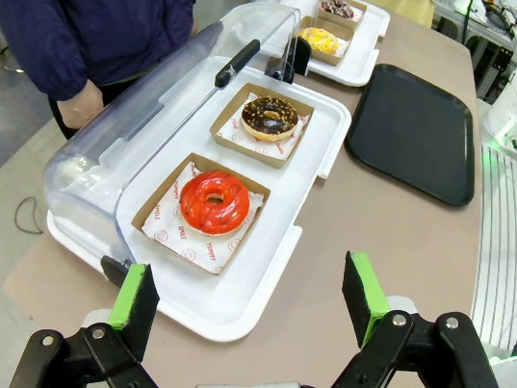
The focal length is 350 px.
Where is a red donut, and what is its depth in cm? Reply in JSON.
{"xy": [215, 202], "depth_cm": 46.2}
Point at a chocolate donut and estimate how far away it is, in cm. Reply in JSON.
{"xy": [271, 118], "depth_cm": 56.5}
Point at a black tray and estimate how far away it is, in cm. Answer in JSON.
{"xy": [411, 128], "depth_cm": 61.8}
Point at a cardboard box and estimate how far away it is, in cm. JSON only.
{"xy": [304, 109], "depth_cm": 59.0}
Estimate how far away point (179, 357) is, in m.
0.358
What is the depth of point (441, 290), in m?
0.420
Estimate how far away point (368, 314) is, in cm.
10.1
